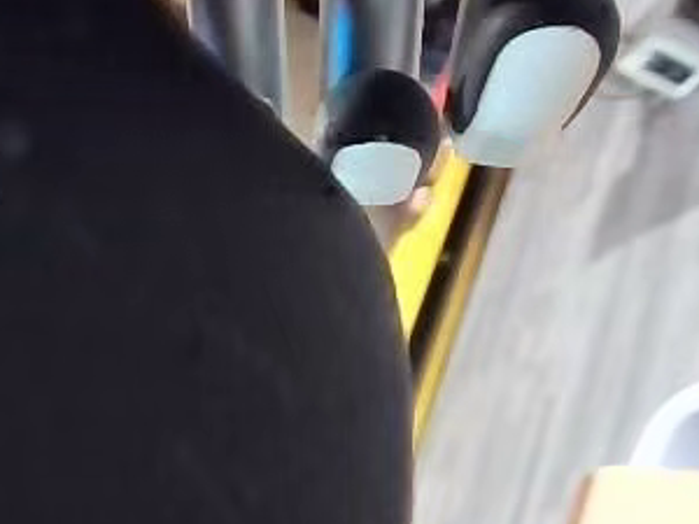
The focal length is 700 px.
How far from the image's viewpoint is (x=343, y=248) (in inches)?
2.69

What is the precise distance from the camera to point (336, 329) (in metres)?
0.06

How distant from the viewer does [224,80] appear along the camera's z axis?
0.06m

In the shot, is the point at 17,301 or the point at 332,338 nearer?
the point at 17,301

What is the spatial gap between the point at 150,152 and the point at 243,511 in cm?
2.8

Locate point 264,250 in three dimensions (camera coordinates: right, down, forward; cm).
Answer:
(-0.7, -0.1, 5.9)

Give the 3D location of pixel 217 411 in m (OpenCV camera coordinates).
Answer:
(-0.010, 0.011, 0.051)

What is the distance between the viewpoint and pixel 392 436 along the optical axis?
0.239ft

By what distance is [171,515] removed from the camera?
4.6cm

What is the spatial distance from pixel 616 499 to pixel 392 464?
10.66 inches

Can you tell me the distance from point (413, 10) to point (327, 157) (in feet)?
0.08

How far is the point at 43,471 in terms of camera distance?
0.04m

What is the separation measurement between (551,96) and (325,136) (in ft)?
0.11

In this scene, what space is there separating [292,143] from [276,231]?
0.01m

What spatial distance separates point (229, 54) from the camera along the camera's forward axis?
0.362ft

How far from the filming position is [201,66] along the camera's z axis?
0.06 metres

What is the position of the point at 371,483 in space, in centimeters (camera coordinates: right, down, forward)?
(0.2, 2.1, 6.7)

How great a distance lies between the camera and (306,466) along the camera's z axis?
5.8 centimetres
